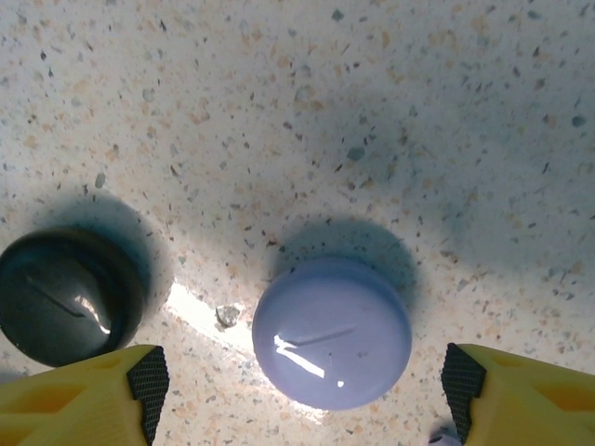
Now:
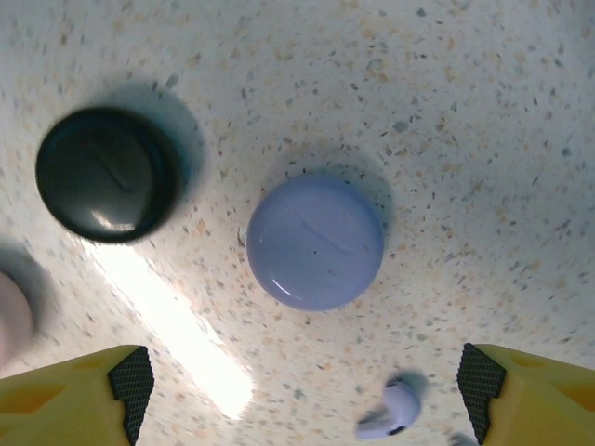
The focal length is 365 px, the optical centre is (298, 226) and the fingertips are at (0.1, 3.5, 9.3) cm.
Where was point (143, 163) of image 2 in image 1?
[89, 283]
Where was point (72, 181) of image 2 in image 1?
[28, 320]
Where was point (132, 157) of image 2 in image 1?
[74, 282]
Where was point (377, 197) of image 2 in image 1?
[354, 240]
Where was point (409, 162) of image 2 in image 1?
[379, 191]
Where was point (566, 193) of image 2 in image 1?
[593, 171]
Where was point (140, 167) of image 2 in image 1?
[86, 289]
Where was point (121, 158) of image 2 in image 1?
[62, 286]
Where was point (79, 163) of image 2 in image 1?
[27, 300]
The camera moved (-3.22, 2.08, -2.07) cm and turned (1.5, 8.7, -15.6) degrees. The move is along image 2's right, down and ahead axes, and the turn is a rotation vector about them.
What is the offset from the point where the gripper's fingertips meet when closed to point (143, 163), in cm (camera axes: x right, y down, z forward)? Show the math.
In image 1: (89, 283)
Lens distortion: small
With the camera's turn undone = (89, 283) rotated by (-1.5, -8.7, 15.6) degrees = (-3, 226)
Shift in x = -3 - 143 = -146 px
Pixels from centre = -3 - 298 = -301 px
Depth = (focal length * move right - pixels from centre * move ahead) / shift = (365 * (-3.22) - (-301) * (-2.07)) / (-146) = (-1175.3 - 623.07) / (-146) = -1798.37 / (-146) = 12.3 cm
Right of the camera = (x - centre x) * depth / focal length = (143 - 298) * 12.3 / 365 = -5.2 cm
Down from the camera = (y - centre y) * depth / focal length = (163 - 226) * 12.3 / 365 = -2.1 cm
From the fingertips = (right, down, depth) - fingertips = (-5.2, -2.1, 12.3) - (0.1, 3.5, 9.3) = (-5.3, -5.6, 3.0) cm
Between the fingers? no
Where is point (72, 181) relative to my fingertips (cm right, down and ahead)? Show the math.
In image 1: (28, 320)
Lens distortion: small
With the camera's turn undone = (28, 320) rotated by (-1.5, -8.7, 15.6) degrees = (-91, 249)
Shift in x = -91 - 72 = -163 px
Pixels from centre = -91 - 298 = -389 px
Depth = (focal length * move right - pixels from centre * move ahead) / shift = (365 * (-3.22) - (-389) * (-2.07)) / (-163) = (-1175.3 - 805.23) / (-163) = -1980.53 / (-163) = 12.2 cm
Right of the camera = (x - centre x) * depth / focal length = (72 - 298) * 12.2 / 365 = -7.6 cm
Down from the camera = (y - centre y) * depth / focal length = (181 - 226) * 12.2 / 365 = -1.5 cm
From the fingertips = (right, down, depth) - fingertips = (-7.6, -1.5, 12.2) - (0.1, 3.5, 9.3) = (-7.7, -5.0, 2.9) cm
Between the fingers? no
